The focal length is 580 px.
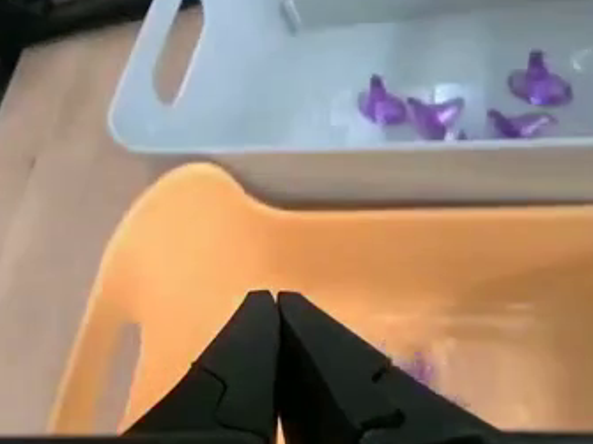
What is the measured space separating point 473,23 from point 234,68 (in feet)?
0.355

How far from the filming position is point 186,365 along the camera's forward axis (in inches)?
7.34

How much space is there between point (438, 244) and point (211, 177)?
74mm

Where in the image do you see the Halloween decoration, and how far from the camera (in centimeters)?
(429,122), 24.8 centimeters

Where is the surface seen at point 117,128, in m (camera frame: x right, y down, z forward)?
(-0.062, -0.032, 0.191)

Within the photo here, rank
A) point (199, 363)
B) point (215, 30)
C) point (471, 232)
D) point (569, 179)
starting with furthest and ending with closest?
point (215, 30)
point (471, 232)
point (569, 179)
point (199, 363)

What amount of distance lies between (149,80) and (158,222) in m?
0.069

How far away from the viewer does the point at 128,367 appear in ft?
0.544

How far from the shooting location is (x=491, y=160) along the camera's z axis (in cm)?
15.4

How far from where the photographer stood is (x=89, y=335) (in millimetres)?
157

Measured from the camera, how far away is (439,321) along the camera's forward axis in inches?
8.09

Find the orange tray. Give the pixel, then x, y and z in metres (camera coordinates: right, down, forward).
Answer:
(570,306), at (0.087, 0.027, 0.194)

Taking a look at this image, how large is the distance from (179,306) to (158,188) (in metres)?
0.040

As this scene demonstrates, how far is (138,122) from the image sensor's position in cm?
20.1

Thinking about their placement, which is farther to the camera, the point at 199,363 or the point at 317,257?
the point at 317,257

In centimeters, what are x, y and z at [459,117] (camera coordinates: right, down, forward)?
(6.6, -4.3, 24.6)

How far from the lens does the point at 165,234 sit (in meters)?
0.175

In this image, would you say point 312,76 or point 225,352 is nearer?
point 225,352

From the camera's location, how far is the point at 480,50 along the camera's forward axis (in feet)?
0.830
